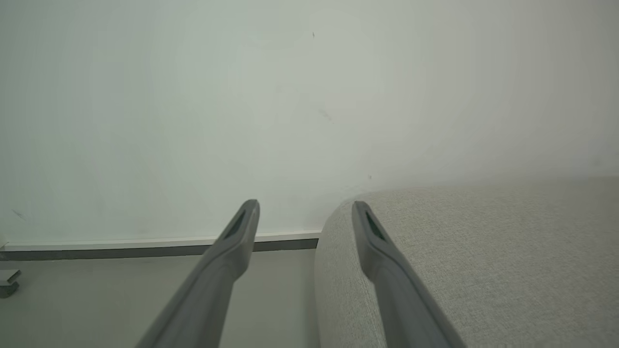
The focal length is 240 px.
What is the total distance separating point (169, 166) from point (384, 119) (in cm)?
56.5

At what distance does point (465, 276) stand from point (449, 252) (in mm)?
35

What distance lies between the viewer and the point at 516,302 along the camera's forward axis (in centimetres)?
20.4

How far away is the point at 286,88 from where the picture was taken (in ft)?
1.77

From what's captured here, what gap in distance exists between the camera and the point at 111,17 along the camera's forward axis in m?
0.45

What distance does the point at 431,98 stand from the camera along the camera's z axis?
0.57m

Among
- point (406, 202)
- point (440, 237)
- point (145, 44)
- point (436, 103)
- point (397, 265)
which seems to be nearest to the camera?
point (397, 265)

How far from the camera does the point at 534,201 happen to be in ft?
1.08

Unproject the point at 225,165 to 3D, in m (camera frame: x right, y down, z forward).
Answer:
(-0.220, -0.074, 0.622)

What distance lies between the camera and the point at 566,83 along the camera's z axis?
553mm

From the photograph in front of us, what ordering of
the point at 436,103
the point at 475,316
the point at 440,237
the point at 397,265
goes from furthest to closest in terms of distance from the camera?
the point at 436,103 → the point at 440,237 → the point at 475,316 → the point at 397,265

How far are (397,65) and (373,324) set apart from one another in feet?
1.74

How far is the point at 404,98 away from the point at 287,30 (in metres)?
0.30

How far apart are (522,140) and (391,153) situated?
0.37 metres

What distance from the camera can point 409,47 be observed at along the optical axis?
0.51 metres

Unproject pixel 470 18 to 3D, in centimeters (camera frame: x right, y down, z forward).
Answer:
(34.6, -37.6, 48.5)

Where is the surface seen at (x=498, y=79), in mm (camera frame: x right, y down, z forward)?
(456, -273, 547)

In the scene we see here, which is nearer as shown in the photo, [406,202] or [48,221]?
[406,202]

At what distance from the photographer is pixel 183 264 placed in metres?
0.74

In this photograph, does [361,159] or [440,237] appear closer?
[440,237]

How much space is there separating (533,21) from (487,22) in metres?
0.11

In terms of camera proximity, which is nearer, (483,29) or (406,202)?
(406,202)

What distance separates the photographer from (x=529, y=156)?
0.65 meters
